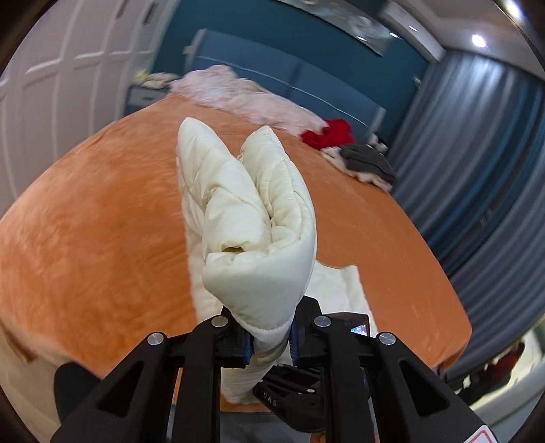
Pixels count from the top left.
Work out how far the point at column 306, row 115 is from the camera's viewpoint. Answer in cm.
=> Approximately 143.7 cm.
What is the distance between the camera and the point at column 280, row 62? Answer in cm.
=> Approximately 142.0 cm.
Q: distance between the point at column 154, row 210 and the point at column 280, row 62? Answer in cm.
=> Approximately 176.1 cm.
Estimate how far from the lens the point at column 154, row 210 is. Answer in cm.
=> Approximately 42.0 cm.
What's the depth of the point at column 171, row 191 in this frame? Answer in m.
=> Approximately 0.490 m.
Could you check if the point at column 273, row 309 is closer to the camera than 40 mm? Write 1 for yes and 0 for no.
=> 0
